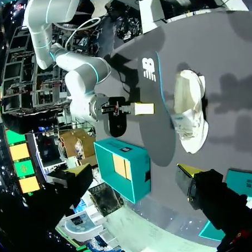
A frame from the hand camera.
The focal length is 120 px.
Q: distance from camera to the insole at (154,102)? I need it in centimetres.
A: 23.4 cm, roughly.
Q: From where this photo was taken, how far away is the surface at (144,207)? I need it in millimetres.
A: It's roughly 1990 mm from the lens.
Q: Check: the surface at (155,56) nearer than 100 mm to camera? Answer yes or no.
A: no
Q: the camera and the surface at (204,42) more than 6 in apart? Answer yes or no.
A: yes
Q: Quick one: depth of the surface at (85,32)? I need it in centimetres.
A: About 203.7 cm.
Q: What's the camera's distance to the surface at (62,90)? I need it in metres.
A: Close to 2.081 m.
